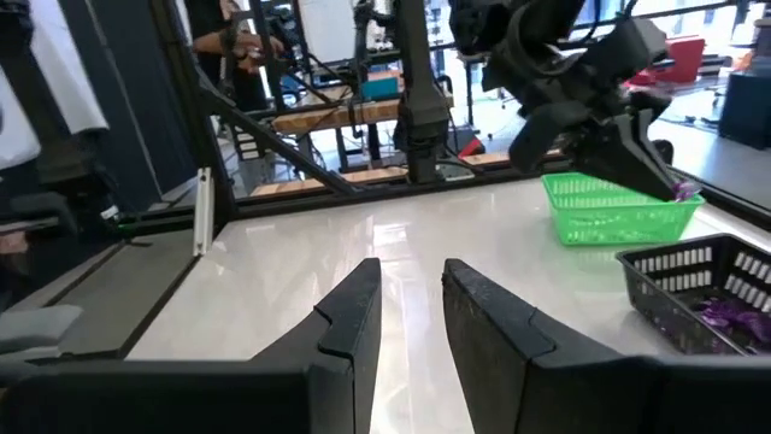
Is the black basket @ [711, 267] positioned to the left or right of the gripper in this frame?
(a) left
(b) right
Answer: b
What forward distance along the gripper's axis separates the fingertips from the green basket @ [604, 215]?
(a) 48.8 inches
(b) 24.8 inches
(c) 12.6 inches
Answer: c
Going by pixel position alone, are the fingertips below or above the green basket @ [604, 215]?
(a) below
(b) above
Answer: a
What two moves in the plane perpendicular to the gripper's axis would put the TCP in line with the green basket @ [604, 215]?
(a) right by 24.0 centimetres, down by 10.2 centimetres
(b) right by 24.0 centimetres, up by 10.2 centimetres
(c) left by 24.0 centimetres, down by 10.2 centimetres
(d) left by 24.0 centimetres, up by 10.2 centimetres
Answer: a
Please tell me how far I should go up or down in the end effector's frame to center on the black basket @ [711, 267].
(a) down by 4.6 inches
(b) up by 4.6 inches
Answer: a
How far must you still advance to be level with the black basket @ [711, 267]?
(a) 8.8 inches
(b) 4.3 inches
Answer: a
